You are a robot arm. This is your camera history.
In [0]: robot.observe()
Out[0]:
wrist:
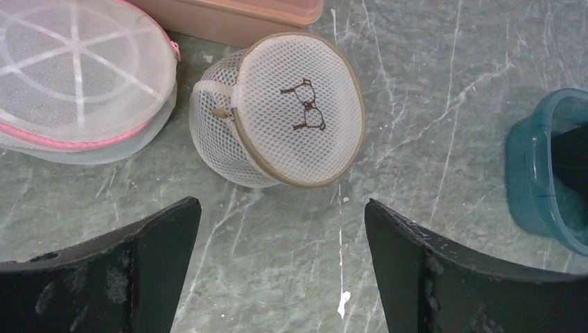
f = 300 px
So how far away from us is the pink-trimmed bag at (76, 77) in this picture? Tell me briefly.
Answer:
Estimated at 23.5 cm.
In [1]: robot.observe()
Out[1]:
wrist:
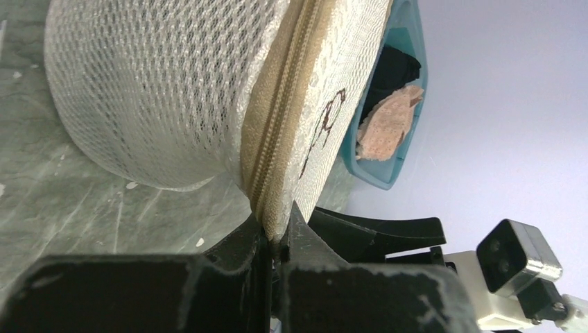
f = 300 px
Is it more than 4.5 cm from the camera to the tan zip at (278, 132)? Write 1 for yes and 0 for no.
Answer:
1
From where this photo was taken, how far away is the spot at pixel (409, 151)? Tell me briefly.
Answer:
Around 65.9 cm.
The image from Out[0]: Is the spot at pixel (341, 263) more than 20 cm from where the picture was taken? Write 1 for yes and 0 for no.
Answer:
1
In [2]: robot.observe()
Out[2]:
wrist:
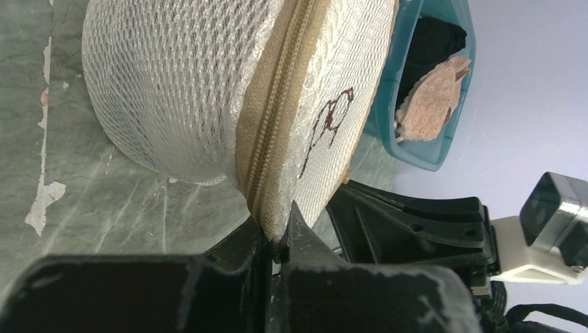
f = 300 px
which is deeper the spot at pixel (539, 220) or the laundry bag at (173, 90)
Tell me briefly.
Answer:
Probably the spot at pixel (539, 220).
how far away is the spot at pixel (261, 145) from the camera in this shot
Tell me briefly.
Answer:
About 9.4 cm.
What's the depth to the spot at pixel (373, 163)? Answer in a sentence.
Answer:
Its depth is about 53.5 cm.
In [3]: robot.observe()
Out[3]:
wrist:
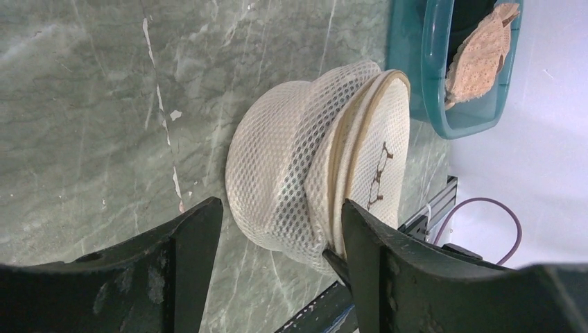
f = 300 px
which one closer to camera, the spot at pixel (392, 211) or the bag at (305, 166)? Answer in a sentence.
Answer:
The nearer one is the bag at (305, 166).
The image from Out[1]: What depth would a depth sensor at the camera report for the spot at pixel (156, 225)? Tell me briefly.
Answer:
Roughly 25.5 cm from the viewpoint.
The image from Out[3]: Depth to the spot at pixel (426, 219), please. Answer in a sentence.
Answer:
I'd say 60.9 cm.
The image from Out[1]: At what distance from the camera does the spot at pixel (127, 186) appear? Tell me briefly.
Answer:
Estimated at 22.2 cm.
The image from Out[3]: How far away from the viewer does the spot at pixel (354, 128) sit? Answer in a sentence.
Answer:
That's 18.8 cm.
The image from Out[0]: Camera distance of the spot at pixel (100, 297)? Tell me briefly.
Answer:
Roughly 7.3 cm.
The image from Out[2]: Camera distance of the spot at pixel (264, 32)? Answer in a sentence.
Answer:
It's roughly 8.8 cm from the lens.
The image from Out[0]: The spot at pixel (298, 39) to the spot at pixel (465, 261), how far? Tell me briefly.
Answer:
Estimated: 28.7 cm.
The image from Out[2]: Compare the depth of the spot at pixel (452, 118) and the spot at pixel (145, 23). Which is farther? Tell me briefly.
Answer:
The spot at pixel (452, 118), by depth.
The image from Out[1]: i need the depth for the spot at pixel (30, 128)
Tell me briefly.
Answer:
Somewhere near 16.5 cm.
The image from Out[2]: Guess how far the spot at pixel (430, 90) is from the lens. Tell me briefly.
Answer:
Depth: 49.9 cm.
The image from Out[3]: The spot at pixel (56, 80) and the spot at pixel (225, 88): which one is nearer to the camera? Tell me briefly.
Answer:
Going with the spot at pixel (56, 80).
